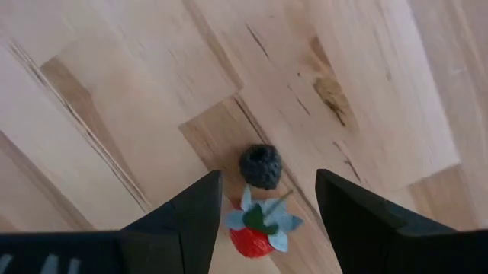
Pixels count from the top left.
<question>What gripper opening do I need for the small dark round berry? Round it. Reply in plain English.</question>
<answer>I'd say 1 in.</answer>
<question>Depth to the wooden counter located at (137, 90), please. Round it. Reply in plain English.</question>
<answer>The wooden counter sits about 5 in away.</answer>
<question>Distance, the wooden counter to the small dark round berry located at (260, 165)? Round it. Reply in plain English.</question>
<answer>Around 3 in.</answer>
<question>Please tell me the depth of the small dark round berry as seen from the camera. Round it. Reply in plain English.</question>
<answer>The depth is 5 in.</answer>
